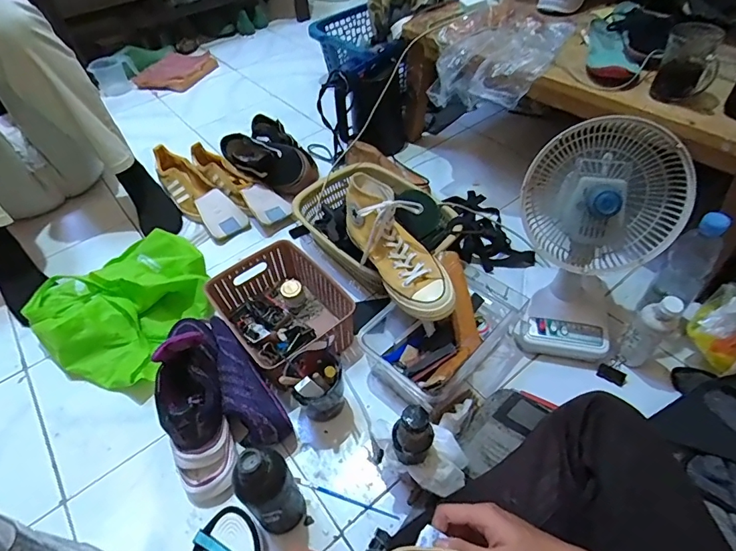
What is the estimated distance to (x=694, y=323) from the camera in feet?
2.25

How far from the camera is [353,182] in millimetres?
720

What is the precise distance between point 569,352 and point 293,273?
0.53 metres

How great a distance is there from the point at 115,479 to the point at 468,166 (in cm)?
98.3

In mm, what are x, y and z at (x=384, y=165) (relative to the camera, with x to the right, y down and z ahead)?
(39, -263, 1049)

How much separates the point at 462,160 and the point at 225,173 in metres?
0.60

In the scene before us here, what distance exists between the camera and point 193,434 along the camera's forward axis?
61.6 centimetres

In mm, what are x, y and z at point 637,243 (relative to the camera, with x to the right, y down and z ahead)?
(406, -48, 661)

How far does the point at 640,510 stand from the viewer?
1.542 ft

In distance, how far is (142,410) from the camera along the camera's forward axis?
748mm

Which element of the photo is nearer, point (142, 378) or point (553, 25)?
point (142, 378)

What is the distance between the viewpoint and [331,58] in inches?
54.31

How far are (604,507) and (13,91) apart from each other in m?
1.15

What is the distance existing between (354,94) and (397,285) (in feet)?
1.88

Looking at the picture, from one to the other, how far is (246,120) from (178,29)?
2.503 feet

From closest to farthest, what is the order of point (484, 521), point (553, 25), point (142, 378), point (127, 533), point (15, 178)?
point (484, 521) → point (127, 533) → point (142, 378) → point (553, 25) → point (15, 178)

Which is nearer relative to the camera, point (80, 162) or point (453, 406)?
point (453, 406)

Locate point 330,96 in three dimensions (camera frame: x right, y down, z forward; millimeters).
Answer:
(-91, -430, 1054)

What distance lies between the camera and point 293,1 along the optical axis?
1841 millimetres

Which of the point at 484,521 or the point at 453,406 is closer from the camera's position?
the point at 484,521

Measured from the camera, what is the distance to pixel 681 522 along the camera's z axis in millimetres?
468

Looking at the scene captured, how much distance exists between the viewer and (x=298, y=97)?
1.48 meters

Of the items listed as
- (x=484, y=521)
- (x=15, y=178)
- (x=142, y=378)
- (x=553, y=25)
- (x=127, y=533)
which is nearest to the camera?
(x=484, y=521)
